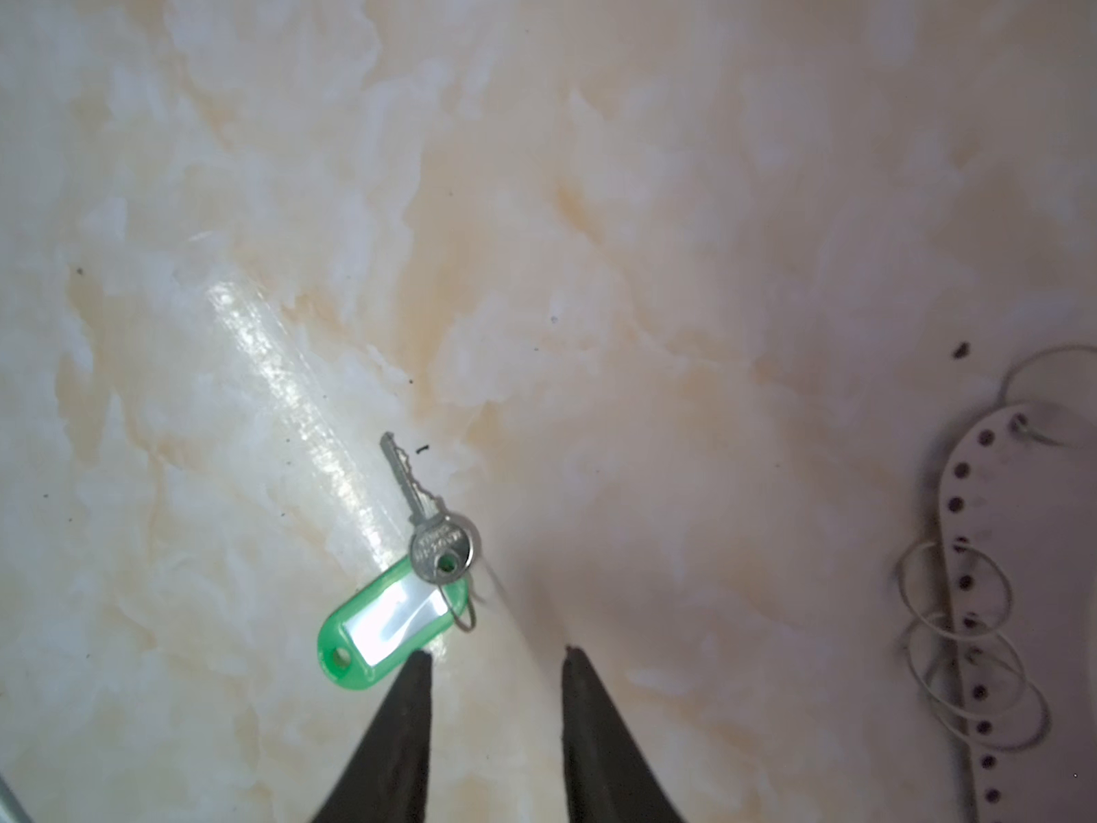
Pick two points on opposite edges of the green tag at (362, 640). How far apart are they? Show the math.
Real size: about 4.0 cm
Edges: (323, 671), (434, 585)
Apparent size = sqrt((434 - 323)^2 + (671 - 585)^2) = 140 px
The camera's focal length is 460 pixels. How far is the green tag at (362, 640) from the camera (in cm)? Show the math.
Distance from the camera = focal length * real size / apparent size = 460 * 4.0 / 140 = 13.1 cm
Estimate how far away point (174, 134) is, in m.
0.120
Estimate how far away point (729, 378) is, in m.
0.122
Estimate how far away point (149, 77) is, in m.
0.119
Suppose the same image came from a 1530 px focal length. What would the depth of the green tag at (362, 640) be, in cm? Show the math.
Distance from the camera = focal length * real size / apparent size = 1530 * 4.0 / 140 = 43.7 cm
